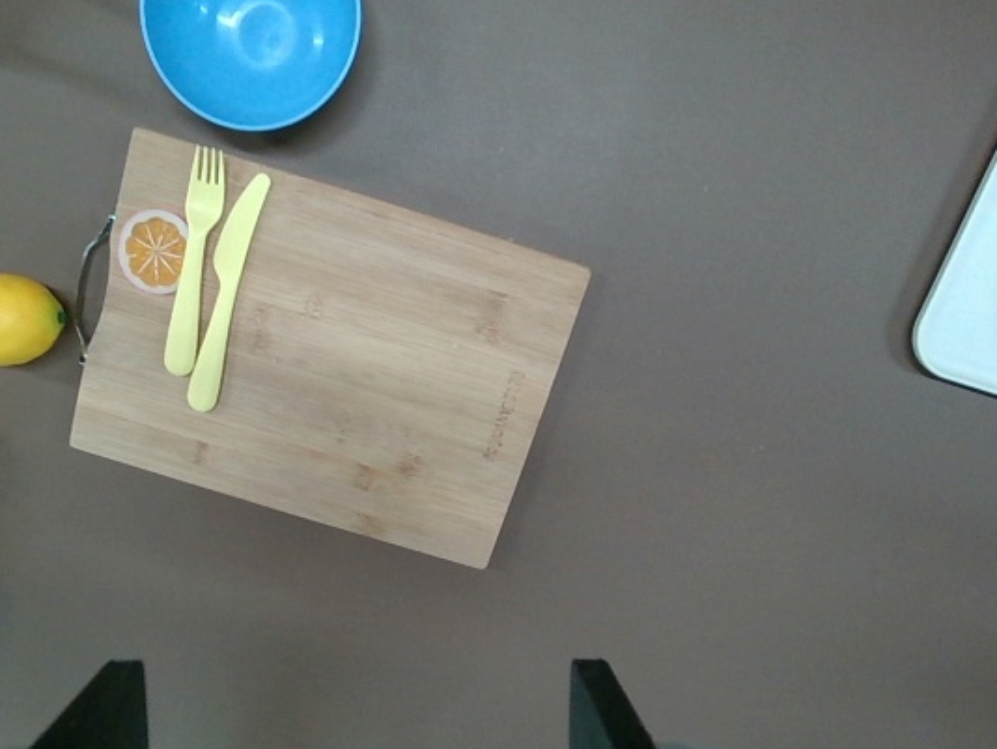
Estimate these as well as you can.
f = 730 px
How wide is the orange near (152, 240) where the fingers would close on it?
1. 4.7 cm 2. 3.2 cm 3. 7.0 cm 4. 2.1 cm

1

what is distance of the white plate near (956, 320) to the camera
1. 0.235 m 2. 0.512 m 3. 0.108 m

2

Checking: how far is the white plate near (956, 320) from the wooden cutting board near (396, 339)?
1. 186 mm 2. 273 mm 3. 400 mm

3

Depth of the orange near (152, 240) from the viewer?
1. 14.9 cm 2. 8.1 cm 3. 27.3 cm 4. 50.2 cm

4

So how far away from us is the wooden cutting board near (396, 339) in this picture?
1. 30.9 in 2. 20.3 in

2

